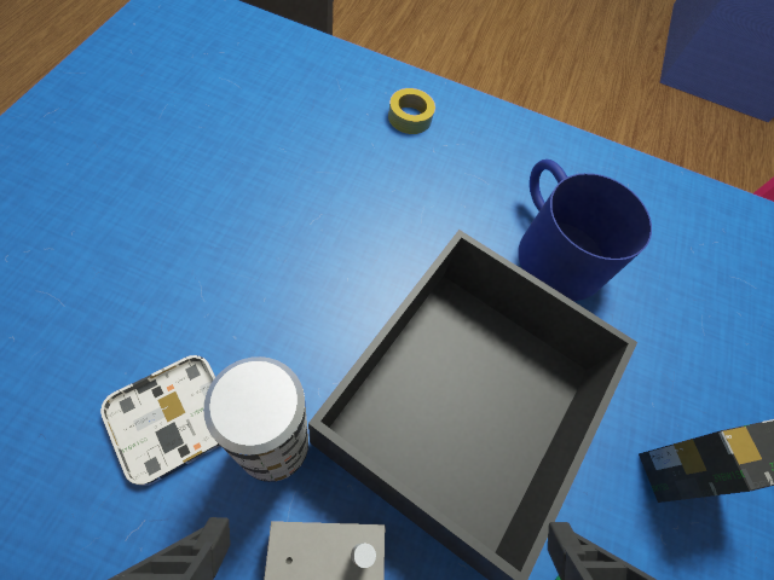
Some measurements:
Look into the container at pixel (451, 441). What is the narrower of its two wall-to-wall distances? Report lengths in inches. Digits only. 6
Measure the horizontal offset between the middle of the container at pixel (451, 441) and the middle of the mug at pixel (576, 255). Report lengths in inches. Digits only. 7
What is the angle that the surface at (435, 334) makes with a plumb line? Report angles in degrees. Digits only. 90
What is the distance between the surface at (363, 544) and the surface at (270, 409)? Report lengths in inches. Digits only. 4
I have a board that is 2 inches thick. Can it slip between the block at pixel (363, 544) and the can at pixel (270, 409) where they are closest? Nope.
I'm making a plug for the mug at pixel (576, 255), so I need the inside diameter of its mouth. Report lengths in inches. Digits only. 3
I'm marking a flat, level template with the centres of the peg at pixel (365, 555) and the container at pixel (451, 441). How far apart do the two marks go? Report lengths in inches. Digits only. 5
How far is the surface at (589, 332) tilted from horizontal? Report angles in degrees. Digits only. 90
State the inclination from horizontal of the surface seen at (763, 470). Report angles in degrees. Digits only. 0
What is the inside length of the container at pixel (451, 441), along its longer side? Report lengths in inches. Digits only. 7
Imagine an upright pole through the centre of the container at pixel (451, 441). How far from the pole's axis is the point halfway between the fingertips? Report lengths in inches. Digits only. 5
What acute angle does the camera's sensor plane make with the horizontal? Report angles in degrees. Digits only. 28
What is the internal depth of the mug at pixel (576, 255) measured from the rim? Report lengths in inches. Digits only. 3
